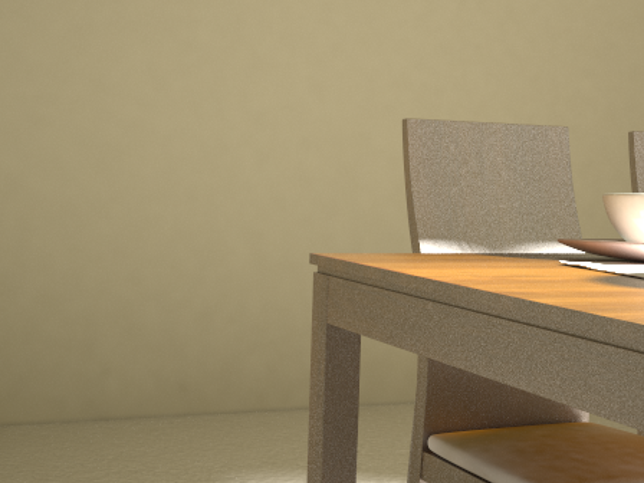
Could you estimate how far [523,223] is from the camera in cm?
233

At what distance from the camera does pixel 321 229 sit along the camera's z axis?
483cm

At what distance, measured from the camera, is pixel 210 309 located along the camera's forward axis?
4.70 m

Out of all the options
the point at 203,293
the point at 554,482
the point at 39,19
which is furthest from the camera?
the point at 203,293

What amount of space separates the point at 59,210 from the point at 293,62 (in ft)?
3.33

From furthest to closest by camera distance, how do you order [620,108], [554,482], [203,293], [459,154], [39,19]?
1. [620,108]
2. [203,293]
3. [39,19]
4. [459,154]
5. [554,482]

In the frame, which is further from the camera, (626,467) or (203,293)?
(203,293)

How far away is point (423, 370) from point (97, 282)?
2.52 m

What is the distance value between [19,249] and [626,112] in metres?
2.53

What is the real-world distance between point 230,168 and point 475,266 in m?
2.92

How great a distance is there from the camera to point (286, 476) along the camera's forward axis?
383 cm

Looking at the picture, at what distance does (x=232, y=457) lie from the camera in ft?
13.3

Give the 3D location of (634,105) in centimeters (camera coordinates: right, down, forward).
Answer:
(132, -57, 531)

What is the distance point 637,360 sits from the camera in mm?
1212

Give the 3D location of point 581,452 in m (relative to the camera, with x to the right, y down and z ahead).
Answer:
(0.41, 0.33, 2.02)

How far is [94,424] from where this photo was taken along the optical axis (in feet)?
14.8

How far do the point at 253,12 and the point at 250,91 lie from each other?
0.29 m

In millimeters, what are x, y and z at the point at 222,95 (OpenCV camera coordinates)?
(-362, -532, 4651)

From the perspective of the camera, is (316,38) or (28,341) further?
(316,38)

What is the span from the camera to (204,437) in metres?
4.33

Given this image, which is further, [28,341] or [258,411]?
[258,411]

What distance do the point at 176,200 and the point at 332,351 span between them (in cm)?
272

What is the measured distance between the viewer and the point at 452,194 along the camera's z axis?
228 centimetres
